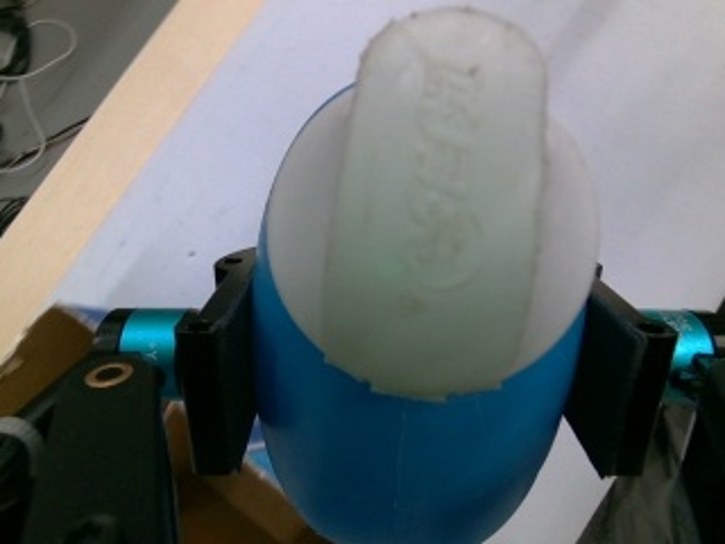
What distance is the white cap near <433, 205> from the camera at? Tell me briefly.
From the lens, the white cap near <433, 205> is about 6.1 cm away.
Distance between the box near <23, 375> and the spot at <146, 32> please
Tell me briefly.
Going straight from the box near <23, 375> to the spot at <146, 32> covers 125.8 cm.
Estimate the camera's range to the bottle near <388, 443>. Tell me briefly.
In this image, the depth of the bottle near <388, 443> is roughly 7.7 cm.
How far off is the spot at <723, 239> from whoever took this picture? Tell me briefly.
Looking through the camera, the spot at <723, 239> is about 43.1 cm away.
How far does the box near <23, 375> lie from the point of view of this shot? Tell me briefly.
The z-distance from the camera to the box near <23, 375> is 29.3 cm.
